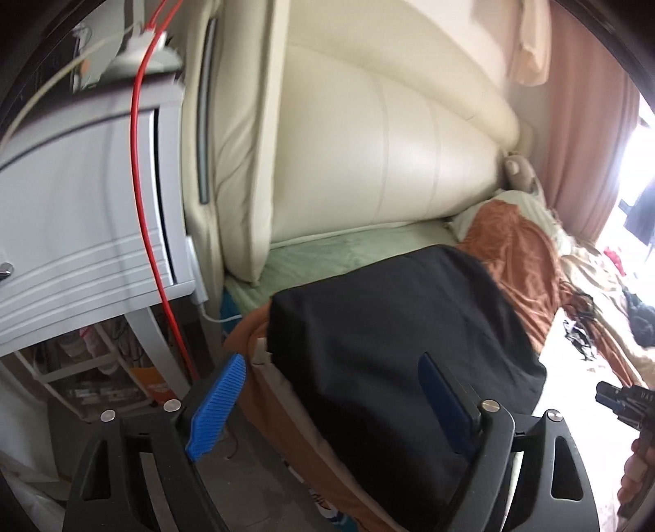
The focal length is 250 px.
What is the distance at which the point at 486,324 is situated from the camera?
0.916 ft

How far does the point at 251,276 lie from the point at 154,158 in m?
0.28

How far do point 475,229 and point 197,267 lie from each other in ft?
2.68

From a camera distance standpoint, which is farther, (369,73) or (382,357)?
(369,73)

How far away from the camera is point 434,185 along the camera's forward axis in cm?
60.9

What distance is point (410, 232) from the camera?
2.315 feet

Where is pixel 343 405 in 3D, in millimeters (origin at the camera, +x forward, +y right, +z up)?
(157, 10, -81)

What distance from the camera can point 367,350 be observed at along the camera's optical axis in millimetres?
188

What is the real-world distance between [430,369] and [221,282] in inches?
14.07

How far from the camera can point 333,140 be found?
376 mm

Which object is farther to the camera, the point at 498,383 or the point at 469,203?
the point at 469,203

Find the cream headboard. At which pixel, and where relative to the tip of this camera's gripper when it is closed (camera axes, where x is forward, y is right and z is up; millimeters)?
(368, 143), offset (286, 75, 301)

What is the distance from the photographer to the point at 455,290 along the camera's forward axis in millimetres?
305

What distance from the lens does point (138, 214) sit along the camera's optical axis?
0.385ft

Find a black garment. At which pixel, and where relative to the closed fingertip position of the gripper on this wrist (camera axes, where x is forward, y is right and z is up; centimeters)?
[389,327], offset (8.1, 5.3, -0.2)

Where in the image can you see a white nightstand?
(82, 204)

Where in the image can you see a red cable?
(135, 163)

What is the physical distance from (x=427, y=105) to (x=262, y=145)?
48.1 cm

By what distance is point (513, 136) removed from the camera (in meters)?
0.92

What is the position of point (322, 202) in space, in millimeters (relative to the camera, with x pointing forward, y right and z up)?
(440, -11, 150)

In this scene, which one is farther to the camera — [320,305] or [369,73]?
[369,73]
